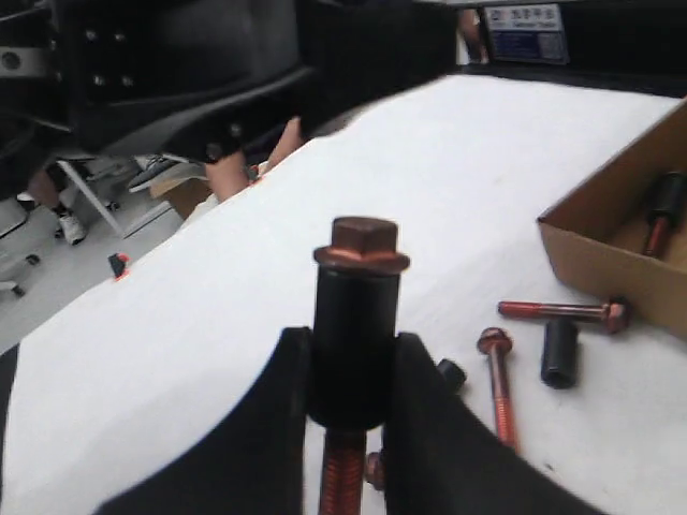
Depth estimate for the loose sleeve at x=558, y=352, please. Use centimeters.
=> 28.5 cm.
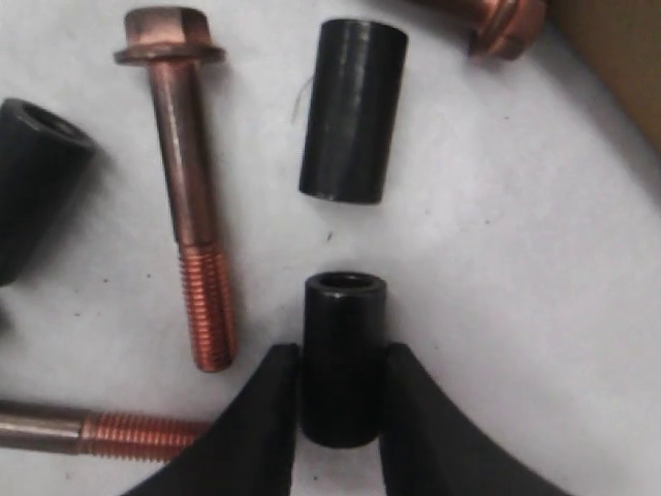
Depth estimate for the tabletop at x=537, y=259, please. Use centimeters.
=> 12.4 cm.
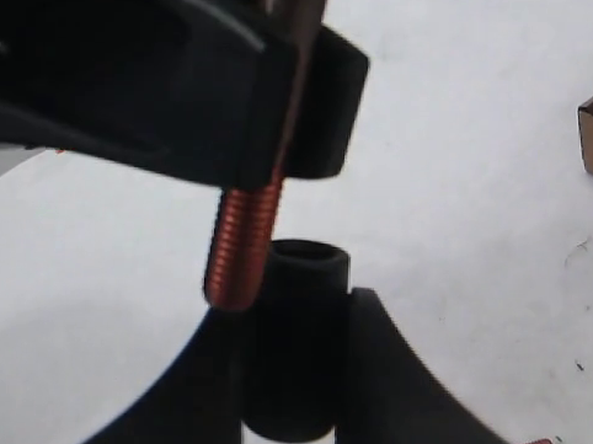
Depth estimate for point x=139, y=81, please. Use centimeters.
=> 8.8 cm.
